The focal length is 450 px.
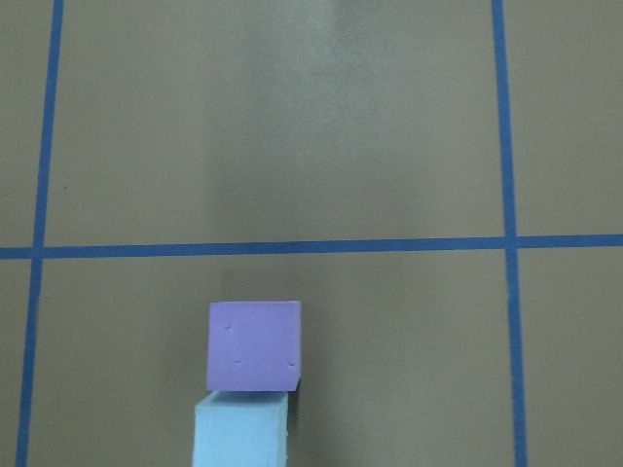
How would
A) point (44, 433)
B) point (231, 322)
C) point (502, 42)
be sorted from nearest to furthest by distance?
point (231, 322), point (44, 433), point (502, 42)

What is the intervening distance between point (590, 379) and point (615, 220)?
13.3 centimetres

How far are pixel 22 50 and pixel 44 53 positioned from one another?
22 millimetres

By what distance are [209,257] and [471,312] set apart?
0.736 feet

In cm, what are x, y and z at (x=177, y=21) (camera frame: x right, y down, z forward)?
(-12.4, -19.5, 41.5)

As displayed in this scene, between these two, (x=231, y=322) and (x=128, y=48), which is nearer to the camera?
(x=231, y=322)

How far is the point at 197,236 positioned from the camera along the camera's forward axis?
388 mm

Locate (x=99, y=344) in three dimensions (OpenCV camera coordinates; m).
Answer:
(-0.179, 0.096, 0.379)

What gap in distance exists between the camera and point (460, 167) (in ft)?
1.268

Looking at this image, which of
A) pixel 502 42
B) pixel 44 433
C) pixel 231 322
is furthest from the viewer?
pixel 502 42

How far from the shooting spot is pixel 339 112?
15.65 inches

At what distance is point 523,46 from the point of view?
15.68 inches

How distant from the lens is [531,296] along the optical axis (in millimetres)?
370

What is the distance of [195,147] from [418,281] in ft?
0.742

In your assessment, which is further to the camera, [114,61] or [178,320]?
[114,61]

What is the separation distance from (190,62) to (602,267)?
1.306ft

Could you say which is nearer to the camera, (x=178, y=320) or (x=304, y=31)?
(x=178, y=320)

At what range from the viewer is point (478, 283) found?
0.373 meters

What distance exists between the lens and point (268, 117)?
15.74 inches

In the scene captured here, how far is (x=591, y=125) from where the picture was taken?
38.6cm

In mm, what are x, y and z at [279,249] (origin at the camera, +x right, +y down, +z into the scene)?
(-27, 15, 384)

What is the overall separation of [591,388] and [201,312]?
12.73 inches

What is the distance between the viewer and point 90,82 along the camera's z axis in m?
0.411
